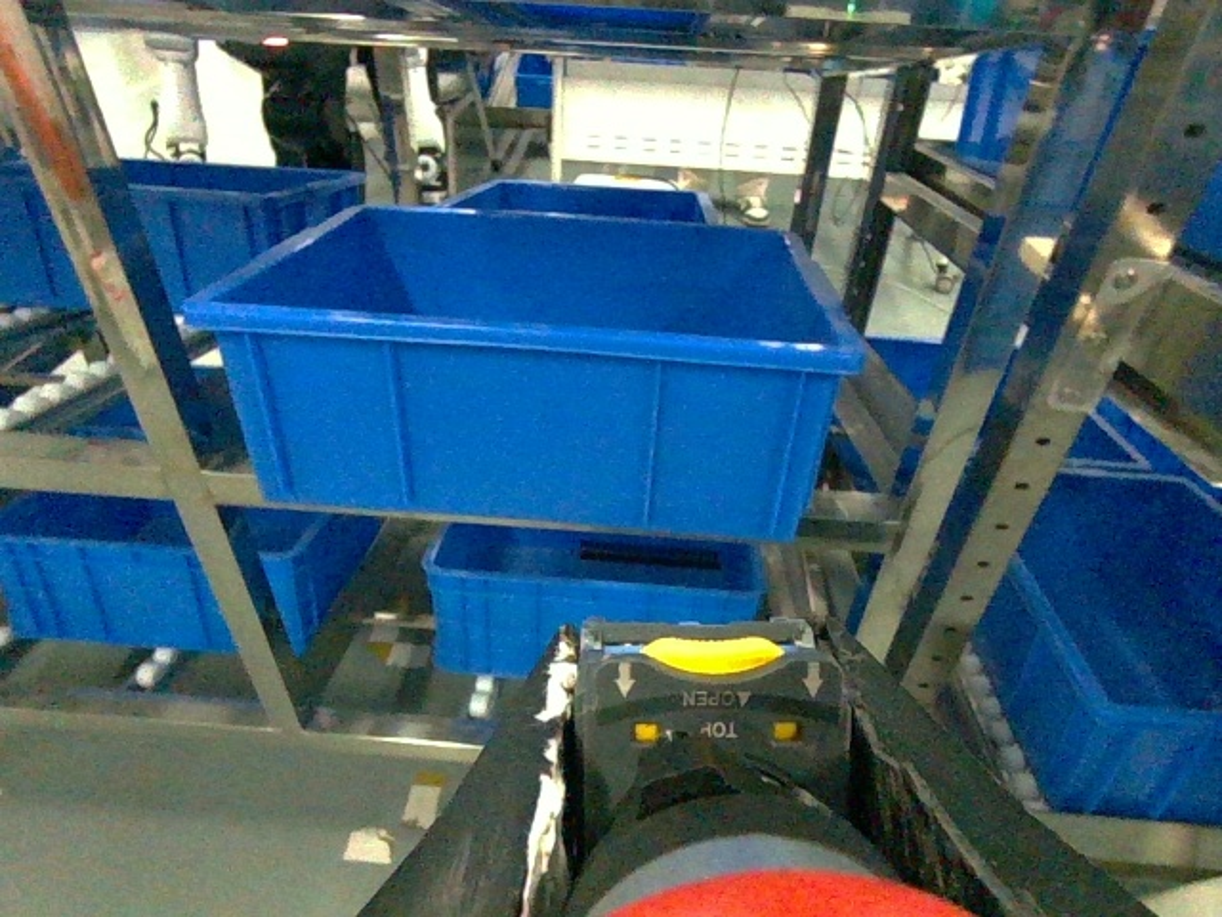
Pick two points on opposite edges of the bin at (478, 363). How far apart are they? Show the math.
Real size ≈ 44.3 cm
Edge pixels: (221, 344), (838, 391)
Apparent size = √((838 - 221)² + (391 - 344)²) = 619 px
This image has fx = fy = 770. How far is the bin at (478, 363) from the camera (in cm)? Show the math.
Depth = focal length · real size / apparent size = 770 · 44.3 / 619 = 55.1 cm
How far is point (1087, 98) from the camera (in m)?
0.471
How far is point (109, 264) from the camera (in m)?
0.562
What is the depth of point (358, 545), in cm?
116.8
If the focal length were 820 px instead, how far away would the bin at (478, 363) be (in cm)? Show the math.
Depth = focal length · real size / apparent size = 820 · 44.3 / 619 = 58.7 cm
